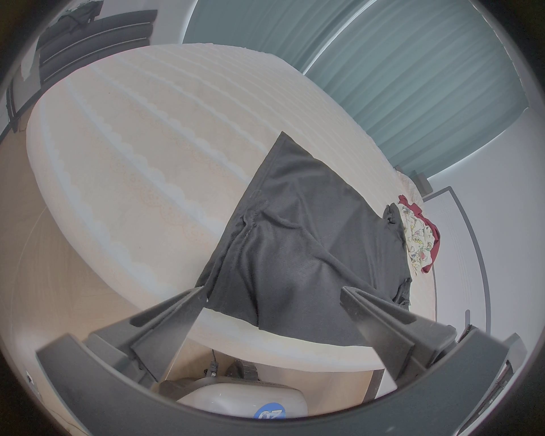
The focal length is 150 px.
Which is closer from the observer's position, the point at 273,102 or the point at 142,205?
the point at 142,205

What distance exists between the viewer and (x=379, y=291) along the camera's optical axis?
249 millimetres

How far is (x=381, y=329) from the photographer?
4.8cm

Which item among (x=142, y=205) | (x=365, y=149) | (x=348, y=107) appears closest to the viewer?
(x=142, y=205)

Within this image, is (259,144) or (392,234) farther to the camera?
(392,234)

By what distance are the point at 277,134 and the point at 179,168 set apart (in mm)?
200

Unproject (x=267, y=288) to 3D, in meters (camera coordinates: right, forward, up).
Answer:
(-0.005, 0.145, -0.074)

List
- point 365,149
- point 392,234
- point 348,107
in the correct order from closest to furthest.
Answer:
point 392,234, point 365,149, point 348,107

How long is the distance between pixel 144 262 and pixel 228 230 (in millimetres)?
86

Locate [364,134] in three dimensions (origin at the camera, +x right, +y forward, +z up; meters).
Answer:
(0.692, 0.906, 0.627)

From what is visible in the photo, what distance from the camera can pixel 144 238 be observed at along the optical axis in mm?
106

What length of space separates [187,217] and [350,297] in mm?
152

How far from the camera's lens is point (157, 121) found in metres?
0.149

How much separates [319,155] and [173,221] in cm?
32.5

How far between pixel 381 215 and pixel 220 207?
48.5cm

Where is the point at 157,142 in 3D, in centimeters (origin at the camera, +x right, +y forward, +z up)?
(-14.1, 14.1, 9.3)

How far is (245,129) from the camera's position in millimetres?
228

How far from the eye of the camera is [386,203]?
499mm

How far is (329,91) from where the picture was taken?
1082 mm

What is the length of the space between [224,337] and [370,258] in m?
0.301

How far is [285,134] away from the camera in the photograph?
28.0 cm

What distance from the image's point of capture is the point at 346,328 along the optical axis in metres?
0.175

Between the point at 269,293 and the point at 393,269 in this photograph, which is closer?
the point at 269,293
